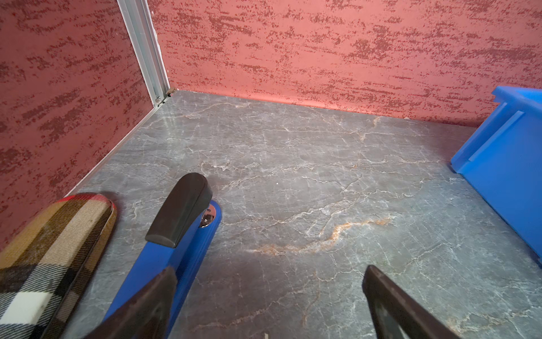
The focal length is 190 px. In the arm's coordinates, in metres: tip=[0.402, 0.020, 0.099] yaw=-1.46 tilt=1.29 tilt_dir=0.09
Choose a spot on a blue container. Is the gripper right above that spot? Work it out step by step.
Blue container: at (482, 159)
Spot straight below the gripper: (259, 322)
Gap right in the image ~ 0.294 m
Gap up in the image ~ 0.157 m
Image right, in the arm's axes = (cos(yaw), sin(yaw)) = (cos(-1.46), sin(-1.46)) = (0.111, -0.994)
Image up, in the arm's axes = (-sin(yaw), cos(yaw)) = (0.994, 0.111)
Move = gap right * image right + gap up * image up = 0.294 * (0.111, -0.994) + 0.157 * (0.994, 0.111) = (0.189, -0.275) m
New position = tip + move = (0.402, 0.020) + (0.189, -0.275) = (0.591, -0.255) m
Distance to move = sqrt(0.189**2 + (-0.275)**2) = 0.334 m
Lined up (within 0.02 m)? 0.334 >= 0.02, so no
